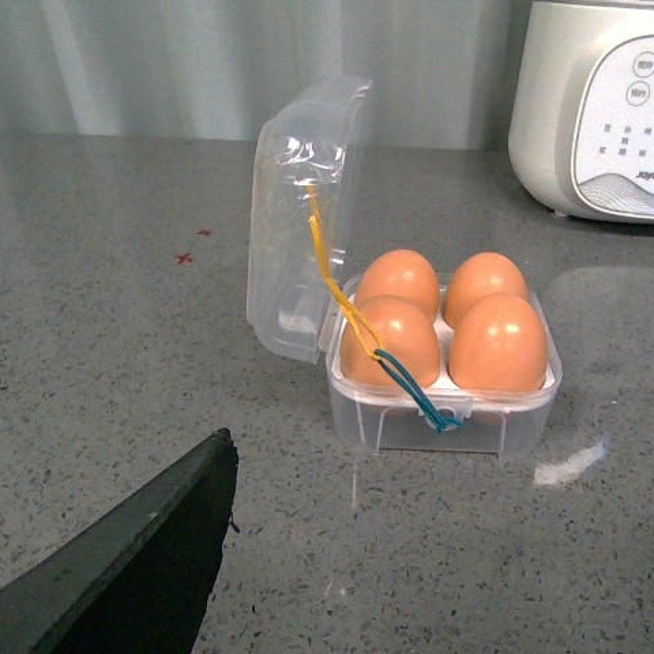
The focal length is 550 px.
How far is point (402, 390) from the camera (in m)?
0.22
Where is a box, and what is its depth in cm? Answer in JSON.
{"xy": [308, 146], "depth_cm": 16.9}
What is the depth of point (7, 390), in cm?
26.0
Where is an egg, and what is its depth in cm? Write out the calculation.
Position in the image: (499, 350)
Edges: (496, 390), (501, 293)
Size in pixels = √((501 − 496)² + (390 − 293)²) = 97 px
True size ≈ 4.2 cm
Depth = focal length × true size ÷ size in pixels = 550 × 4.2 ÷ 97 = 23.8 cm
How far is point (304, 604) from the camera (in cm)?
17.8
